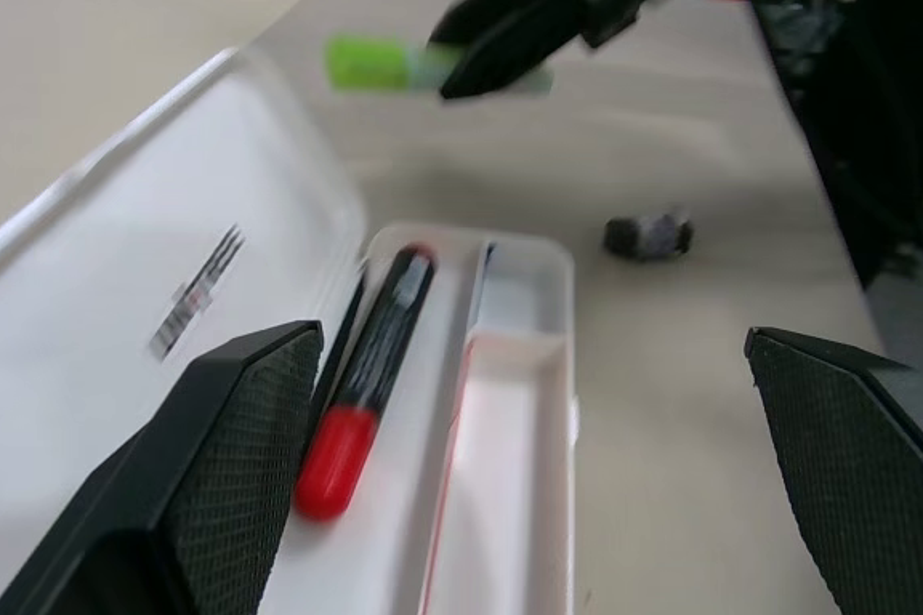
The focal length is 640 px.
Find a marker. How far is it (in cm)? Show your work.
Position in the image: (346, 431)
Edge pixels: (343, 373), (389, 391)
Apparent size = √((389 − 343)² + (391 − 373)²) = 49 px
Actual size ≈ 1.6 cm
Distance from the camera = focal length × actual size / apparent size = 640 × 1.6 / 49 = 20.9 cm
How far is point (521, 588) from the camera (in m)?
0.177
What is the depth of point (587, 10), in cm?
25.9
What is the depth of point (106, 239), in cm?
16.1
